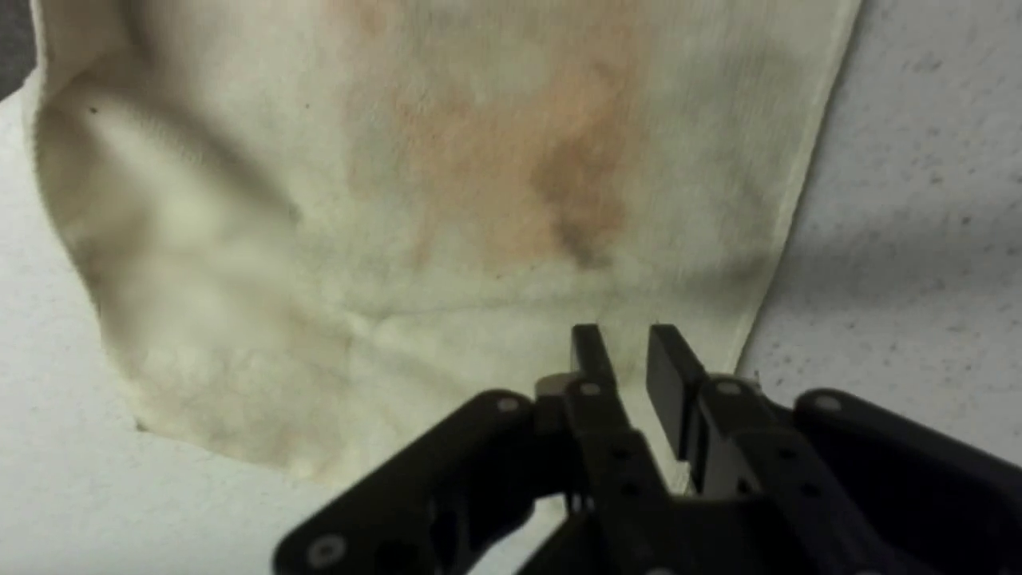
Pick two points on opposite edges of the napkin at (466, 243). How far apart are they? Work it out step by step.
Actual size ≈ 30.0 cm
Edges: (61, 243), (784, 243)
Apparent size = 784 − 61 = 723 px
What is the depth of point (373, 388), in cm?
27.8
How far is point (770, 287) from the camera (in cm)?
20.9
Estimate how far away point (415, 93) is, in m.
0.20
